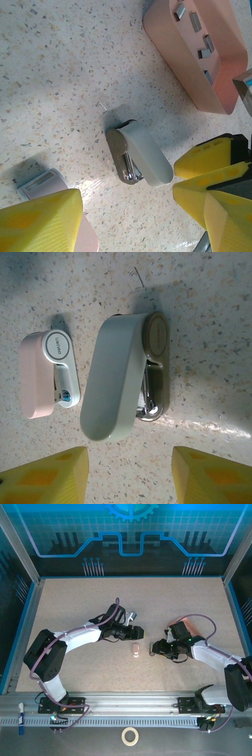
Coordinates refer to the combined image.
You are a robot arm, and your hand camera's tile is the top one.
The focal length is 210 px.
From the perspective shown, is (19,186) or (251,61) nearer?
(19,186)

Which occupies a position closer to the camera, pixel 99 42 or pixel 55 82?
pixel 55 82

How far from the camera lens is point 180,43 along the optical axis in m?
0.21

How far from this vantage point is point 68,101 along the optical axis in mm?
174

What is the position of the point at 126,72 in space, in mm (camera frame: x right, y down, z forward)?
(1, -56, 213)

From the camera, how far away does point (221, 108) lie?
0.26m

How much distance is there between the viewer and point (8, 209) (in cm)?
7.2

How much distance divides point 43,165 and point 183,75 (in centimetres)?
18.7

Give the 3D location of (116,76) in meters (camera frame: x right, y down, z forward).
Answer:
(-0.009, -0.049, 0.205)

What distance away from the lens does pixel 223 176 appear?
14.6 centimetres

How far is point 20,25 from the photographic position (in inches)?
5.91

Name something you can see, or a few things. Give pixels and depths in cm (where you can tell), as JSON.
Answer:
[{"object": "pink tray", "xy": [218, 89]}, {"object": "staples", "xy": [195, 22], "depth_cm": 28.4}]

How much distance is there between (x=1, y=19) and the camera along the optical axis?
0.14 m

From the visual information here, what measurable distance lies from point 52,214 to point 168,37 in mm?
200

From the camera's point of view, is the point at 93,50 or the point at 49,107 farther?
the point at 93,50

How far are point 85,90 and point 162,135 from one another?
0.12 m

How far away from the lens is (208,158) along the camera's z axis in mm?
200

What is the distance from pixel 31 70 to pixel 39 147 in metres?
0.06
